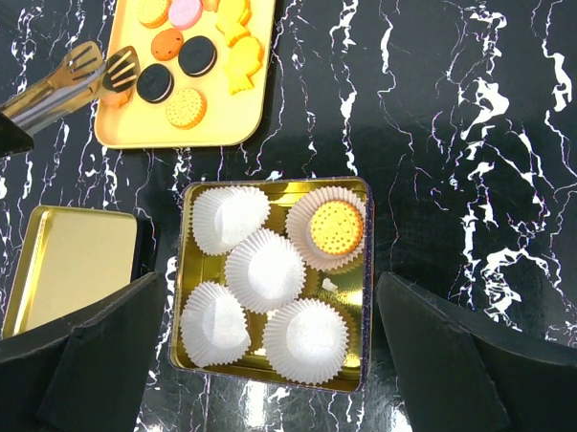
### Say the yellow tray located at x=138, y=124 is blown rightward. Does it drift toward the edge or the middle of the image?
The middle

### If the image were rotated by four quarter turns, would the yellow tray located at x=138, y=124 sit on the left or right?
Left

